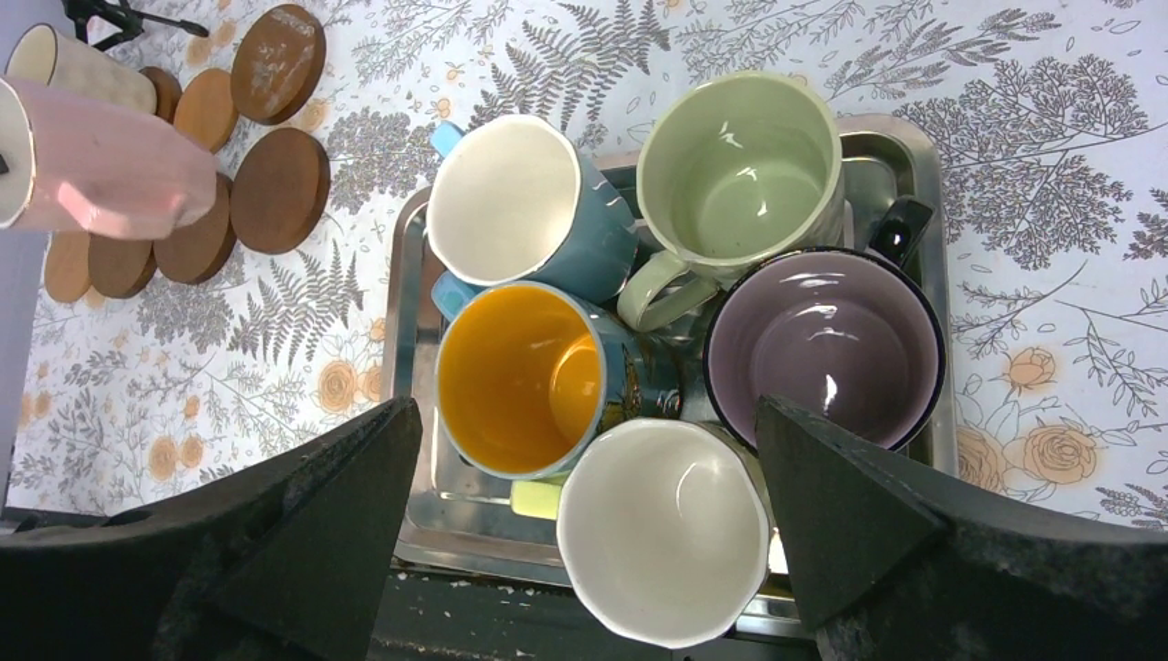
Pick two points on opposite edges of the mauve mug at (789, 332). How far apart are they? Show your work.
Actual size ≈ 8.5 cm
Edges: (707, 340), (936, 319)
Size in pixels = √((936 - 707)² + (340 - 319)²) = 230 px
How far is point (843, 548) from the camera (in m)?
0.098
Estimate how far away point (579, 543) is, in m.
0.237
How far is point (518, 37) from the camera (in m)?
0.428
